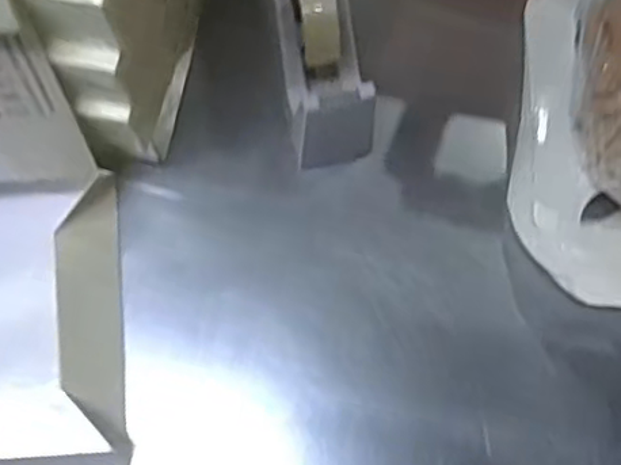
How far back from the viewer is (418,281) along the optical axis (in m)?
0.615

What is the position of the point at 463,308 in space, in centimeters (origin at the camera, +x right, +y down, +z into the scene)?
(11.4, 5.6, 61.0)

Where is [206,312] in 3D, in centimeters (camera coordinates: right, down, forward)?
(-7.9, 6.0, 61.4)

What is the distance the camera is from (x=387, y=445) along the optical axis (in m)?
0.594

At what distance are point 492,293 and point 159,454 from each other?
27.6cm

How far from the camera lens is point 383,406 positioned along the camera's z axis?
0.599m

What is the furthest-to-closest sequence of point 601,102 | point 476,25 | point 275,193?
point 476,25
point 275,193
point 601,102

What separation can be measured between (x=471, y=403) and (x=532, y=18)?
0.311 meters

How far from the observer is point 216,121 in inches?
25.82

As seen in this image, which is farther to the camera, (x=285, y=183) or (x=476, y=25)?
(x=476, y=25)

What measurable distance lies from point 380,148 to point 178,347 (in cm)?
22.5

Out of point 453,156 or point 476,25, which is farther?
point 476,25

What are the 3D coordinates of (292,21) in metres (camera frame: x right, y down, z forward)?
(-0.014, -0.157, 0.582)

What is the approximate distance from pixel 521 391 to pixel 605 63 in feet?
0.801

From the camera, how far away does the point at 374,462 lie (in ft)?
1.942

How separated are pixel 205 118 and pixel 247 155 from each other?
1.99 inches

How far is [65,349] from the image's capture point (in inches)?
22.30

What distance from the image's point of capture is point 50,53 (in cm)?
46.7

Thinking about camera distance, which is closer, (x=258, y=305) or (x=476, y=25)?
(x=258, y=305)

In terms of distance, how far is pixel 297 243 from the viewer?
2.040 feet

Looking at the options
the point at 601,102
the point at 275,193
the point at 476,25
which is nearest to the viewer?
the point at 601,102

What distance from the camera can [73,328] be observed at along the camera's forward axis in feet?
1.883

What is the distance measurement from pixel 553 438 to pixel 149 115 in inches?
14.74
